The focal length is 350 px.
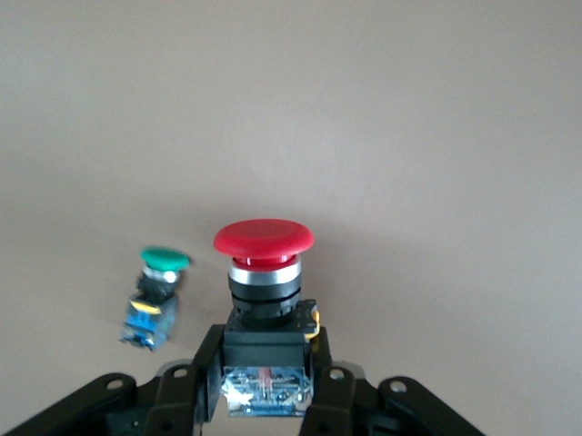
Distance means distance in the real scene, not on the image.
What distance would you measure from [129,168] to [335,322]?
0.726 ft

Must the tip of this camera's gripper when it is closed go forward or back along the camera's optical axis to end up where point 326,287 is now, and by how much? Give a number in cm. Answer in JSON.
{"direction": "forward", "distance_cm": 13.9}

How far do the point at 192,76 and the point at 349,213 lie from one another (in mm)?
174

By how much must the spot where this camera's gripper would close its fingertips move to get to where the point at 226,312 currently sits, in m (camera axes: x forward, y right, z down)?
(0.145, -0.047, 0.022)

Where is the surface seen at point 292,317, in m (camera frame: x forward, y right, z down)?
(0.142, 0.000, 0.040)

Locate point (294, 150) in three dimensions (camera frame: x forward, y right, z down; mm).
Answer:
(294, 1, -58)

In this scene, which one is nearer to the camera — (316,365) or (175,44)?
(316,365)

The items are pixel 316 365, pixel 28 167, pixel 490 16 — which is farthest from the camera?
pixel 28 167

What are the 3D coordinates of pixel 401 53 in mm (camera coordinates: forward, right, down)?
(284, 88, -135)

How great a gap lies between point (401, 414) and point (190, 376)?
67mm

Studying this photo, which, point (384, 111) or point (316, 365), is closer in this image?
point (316, 365)

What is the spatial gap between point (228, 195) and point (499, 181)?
226mm

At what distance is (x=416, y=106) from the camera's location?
0.287 meters

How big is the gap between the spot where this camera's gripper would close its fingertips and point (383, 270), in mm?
163

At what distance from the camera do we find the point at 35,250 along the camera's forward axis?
1.017 feet

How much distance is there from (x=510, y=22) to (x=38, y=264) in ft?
1.470

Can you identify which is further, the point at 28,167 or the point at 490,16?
the point at 28,167

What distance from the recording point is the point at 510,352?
0.990 ft

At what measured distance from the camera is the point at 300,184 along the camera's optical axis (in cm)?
29.6

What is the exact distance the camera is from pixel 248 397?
140mm

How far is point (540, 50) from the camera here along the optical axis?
279 mm

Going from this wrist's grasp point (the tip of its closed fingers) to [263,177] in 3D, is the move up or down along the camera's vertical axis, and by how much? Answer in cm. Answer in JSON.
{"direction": "up", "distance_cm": 9.5}

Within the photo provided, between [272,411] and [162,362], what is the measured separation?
0.695 ft

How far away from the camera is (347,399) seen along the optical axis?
0.342 ft

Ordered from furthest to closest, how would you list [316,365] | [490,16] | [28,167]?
[28,167]
[490,16]
[316,365]

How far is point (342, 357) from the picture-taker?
308mm

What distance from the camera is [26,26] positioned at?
0.293 m
